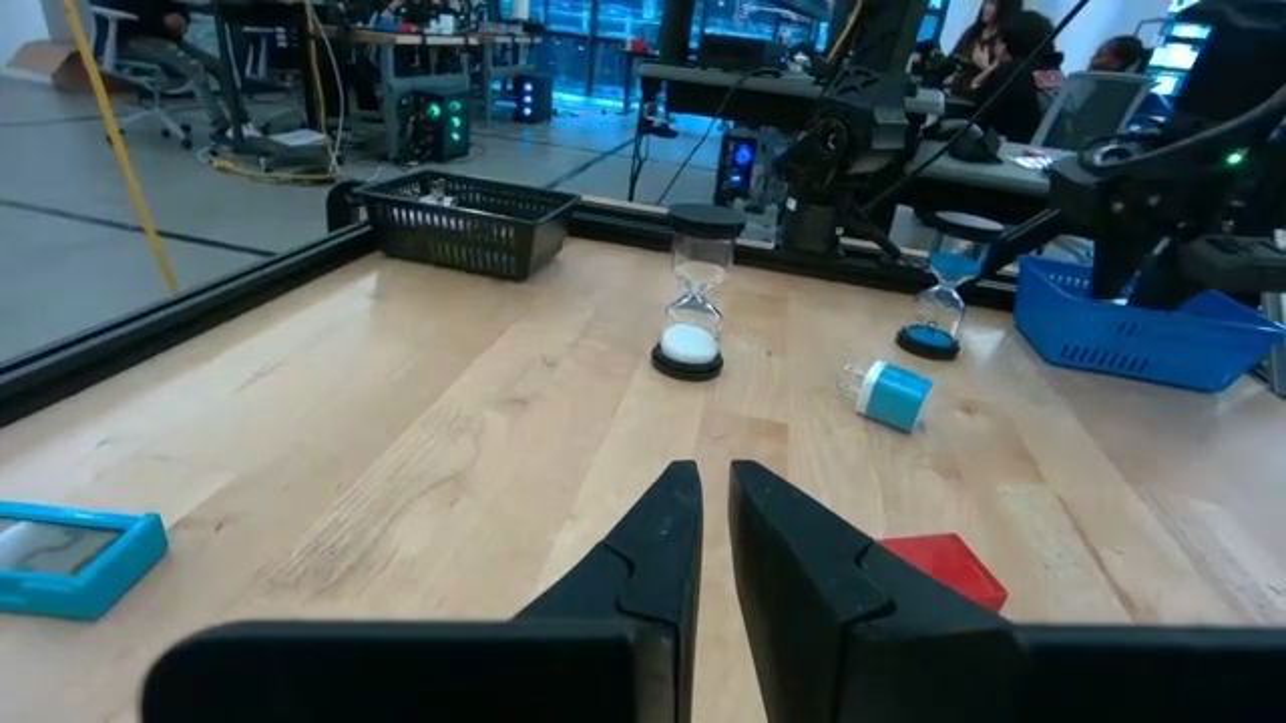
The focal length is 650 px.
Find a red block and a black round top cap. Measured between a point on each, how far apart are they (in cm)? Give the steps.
Red block: pixel (939, 553), depth ≈ 25.9 cm
Black round top cap: pixel (698, 219), depth ≈ 36.7 cm
Offset in the image plane ≈ 18.1 cm
Depth offset = 36.7 − 25.9 = 10.8 cm
Distance = √(offset in the image plane² + depth offset²) = √(18.1² + 10.8²) = 21.1 cm
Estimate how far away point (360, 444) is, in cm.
30.6
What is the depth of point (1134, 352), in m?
0.47
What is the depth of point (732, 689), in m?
0.21
